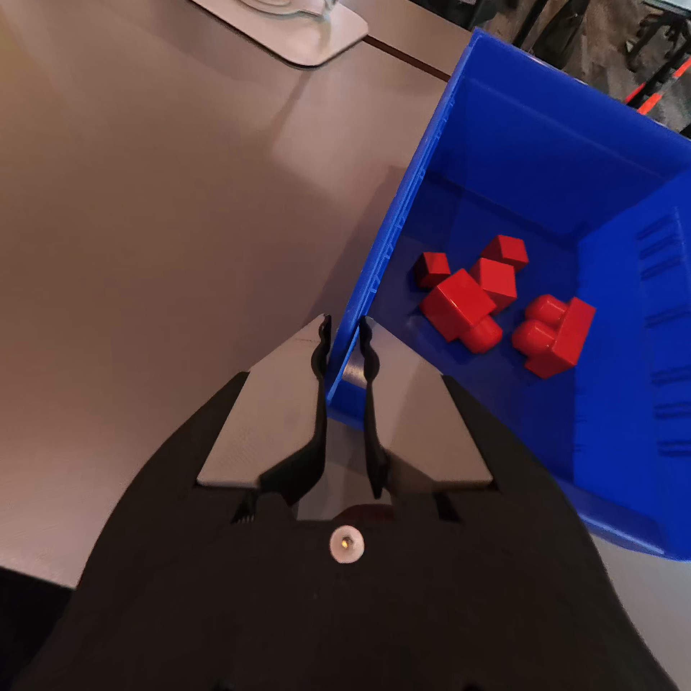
Is it the case that the blue box at (523,149) is closer to the camera than the surface at (487,463)? -> no
Quick check: how far is the red blocks at (497,299) from the blue box at (523,149)? A rough figure will do. -> 153 mm
Distance of the red blocks at (497,299) from the lens? A rough figure will do. -> 226 mm
Distance between the surface at (343,570) and the surface at (494,21) please
A rough figure will do. -> 3837 mm
Not the pixel distance, the real one: how far is the surface at (191,196) from the surface at (487,463)? A rough figure will do. -> 264 mm
Can you tell me which is farther away, the surface at (191,196) or the surface at (438,82)? -> the surface at (438,82)
I'm wondering how far the surface at (27,670) is from the surface at (104,142). A rough figure will do. -> 313 mm
